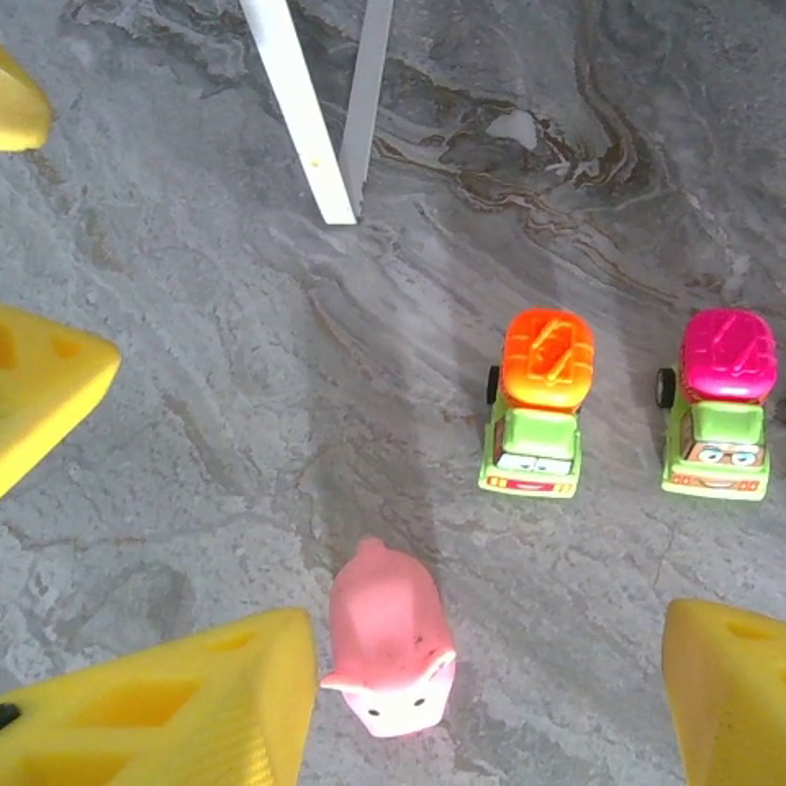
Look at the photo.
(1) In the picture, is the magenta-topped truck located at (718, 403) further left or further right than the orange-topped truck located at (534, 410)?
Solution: right
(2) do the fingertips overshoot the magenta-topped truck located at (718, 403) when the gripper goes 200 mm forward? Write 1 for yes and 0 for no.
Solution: 1
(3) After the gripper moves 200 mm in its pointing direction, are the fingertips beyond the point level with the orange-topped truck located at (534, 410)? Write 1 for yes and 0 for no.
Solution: 1
